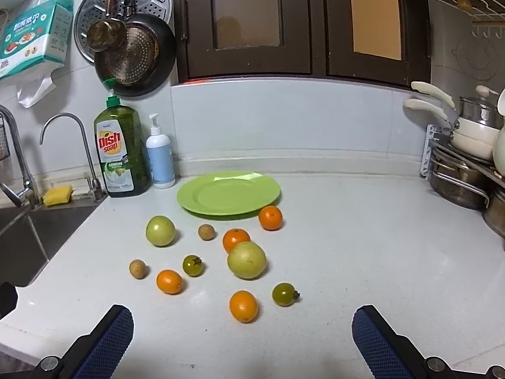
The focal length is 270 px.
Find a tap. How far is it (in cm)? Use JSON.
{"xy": [28, 194], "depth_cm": 62.7}
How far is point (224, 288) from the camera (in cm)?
34.6
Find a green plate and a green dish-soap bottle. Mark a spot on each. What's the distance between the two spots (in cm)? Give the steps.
Green plate: pixel (223, 194), depth: about 59.1 cm
Green dish-soap bottle: pixel (120, 143), depth: about 54.7 cm
Gap in the image plane: about 26.6 cm
Depth gap = 59.1 - 54.7 = 4.4 cm
Straight-line distance = sqrt(gap in the image plane^2 + depth gap^2) = sqrt(26.6^2 + 4.4^2) = 27.0 cm
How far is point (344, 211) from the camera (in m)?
0.51
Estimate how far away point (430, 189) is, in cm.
60.2
